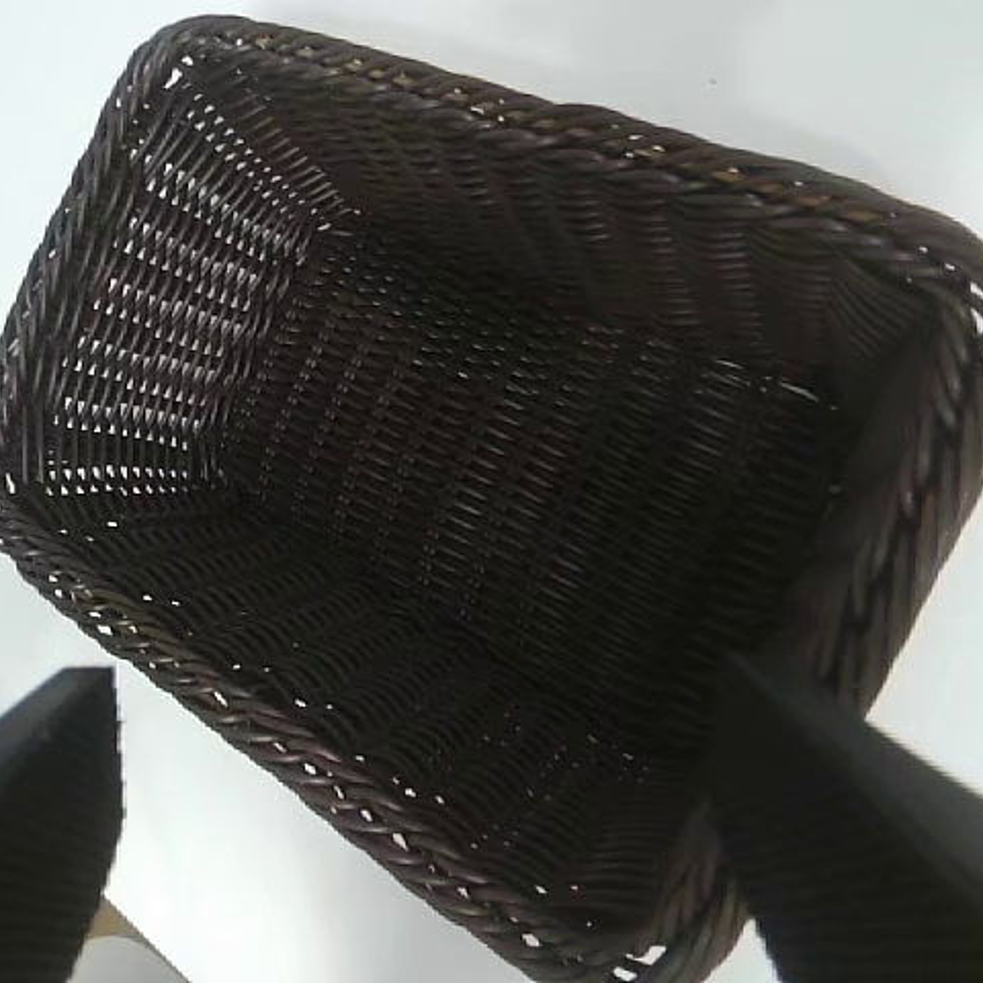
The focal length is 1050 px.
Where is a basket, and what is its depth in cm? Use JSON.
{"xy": [433, 410], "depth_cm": 38.1}
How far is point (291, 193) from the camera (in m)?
0.408
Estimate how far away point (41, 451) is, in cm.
37.1
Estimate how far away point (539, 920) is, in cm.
24.1
